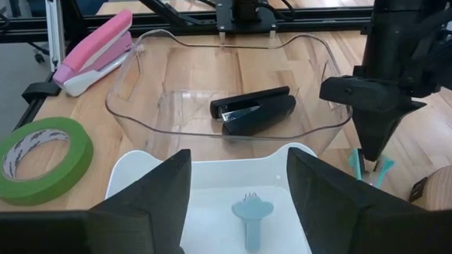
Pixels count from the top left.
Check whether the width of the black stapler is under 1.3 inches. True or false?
False

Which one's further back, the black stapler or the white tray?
black stapler

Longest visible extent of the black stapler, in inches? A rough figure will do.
4

